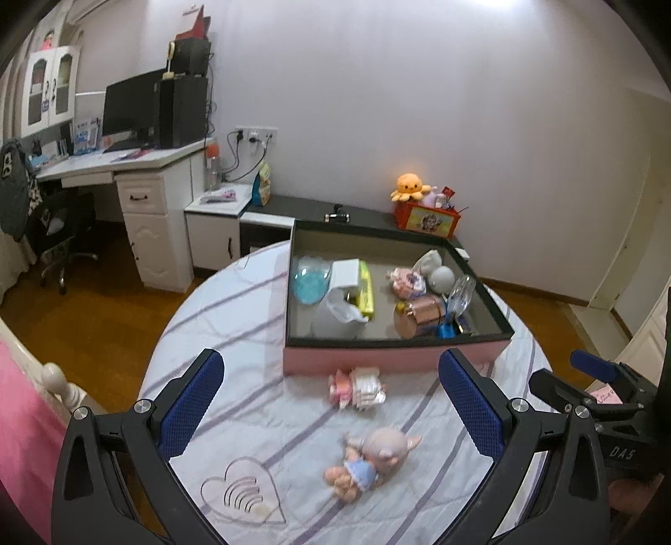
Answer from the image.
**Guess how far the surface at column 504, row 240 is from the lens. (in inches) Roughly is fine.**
61 in

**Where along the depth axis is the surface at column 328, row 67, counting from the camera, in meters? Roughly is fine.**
1.01 m

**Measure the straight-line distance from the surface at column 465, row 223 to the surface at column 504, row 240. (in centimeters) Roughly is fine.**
39 cm

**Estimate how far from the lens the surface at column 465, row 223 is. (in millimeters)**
1498 mm

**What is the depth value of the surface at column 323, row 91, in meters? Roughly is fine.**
1.09 m

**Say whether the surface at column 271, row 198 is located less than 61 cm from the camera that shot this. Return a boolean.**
False

